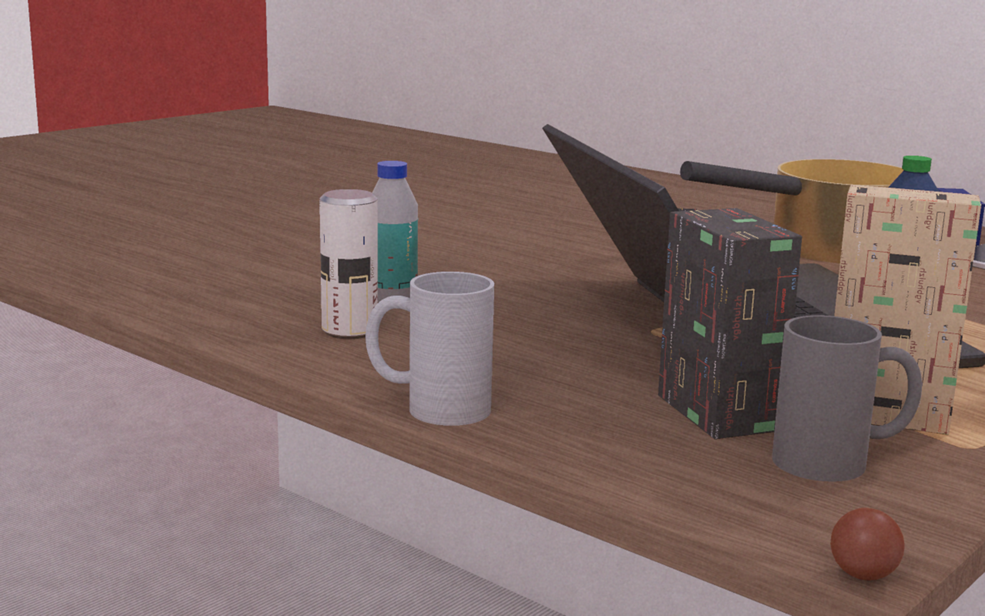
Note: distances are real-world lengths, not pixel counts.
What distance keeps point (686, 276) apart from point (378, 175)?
1.330 ft

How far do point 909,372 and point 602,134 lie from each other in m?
1.22

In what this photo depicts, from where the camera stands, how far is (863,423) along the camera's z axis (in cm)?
91.3

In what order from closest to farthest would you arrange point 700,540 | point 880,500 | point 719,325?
point 700,540, point 880,500, point 719,325

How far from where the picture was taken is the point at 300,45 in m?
2.53

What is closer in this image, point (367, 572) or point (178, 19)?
point (367, 572)

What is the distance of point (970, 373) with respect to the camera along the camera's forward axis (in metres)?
1.15

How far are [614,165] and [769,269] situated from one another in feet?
0.73

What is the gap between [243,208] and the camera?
1.71 m

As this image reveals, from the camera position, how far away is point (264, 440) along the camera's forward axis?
313.3 centimetres

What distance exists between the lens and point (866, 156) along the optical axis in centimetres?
180.3

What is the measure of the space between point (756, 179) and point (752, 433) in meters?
0.55

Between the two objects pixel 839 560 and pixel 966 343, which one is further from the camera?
pixel 966 343

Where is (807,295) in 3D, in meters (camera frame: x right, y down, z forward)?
(0.330, -0.013, 1.333)

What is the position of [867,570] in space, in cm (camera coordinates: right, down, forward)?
(22.5, 15.7, 76.3)

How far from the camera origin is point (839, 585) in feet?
2.54

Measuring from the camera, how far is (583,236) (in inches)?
63.37
